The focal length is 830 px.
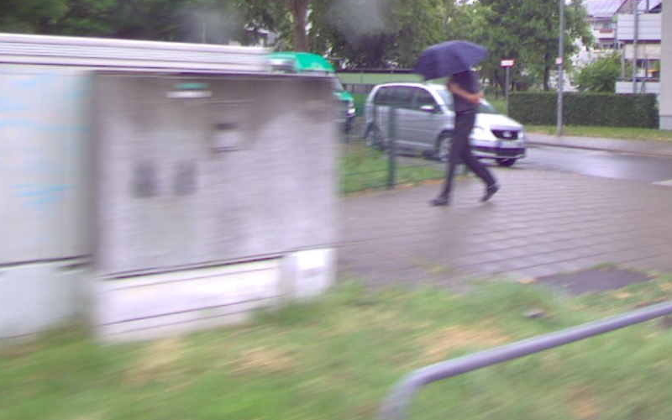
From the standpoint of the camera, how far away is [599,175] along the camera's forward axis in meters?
14.6

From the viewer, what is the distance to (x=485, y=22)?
207ft

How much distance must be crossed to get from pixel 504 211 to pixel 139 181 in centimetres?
529

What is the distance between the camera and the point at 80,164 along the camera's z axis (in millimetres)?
4995

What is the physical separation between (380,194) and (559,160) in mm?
9366

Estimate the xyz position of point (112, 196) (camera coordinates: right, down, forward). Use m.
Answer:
(-1.18, -0.09, 4.71)

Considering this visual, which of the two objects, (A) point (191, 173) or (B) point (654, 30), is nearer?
(A) point (191, 173)

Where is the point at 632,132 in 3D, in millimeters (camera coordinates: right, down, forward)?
(9317, -2279, 25231)

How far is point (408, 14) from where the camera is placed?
155 feet

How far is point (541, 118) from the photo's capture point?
31.1 metres

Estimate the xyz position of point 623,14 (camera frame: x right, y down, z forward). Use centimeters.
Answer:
(1139, -735, 3134)

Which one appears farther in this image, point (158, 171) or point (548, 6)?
point (548, 6)

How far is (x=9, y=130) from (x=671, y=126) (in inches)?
1090

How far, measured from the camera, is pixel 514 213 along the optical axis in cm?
908

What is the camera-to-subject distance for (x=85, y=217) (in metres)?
5.05

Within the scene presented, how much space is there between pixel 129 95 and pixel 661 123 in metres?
27.8

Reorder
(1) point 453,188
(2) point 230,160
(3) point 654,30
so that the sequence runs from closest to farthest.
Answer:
(2) point 230,160 < (1) point 453,188 < (3) point 654,30

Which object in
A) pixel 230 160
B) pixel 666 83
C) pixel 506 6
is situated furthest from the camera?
pixel 506 6

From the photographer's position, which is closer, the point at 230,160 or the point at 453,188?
the point at 230,160

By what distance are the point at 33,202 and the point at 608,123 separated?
27857 millimetres

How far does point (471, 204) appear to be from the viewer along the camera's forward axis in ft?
31.6

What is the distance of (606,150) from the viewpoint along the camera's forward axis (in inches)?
832

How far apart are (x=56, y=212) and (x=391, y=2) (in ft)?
113
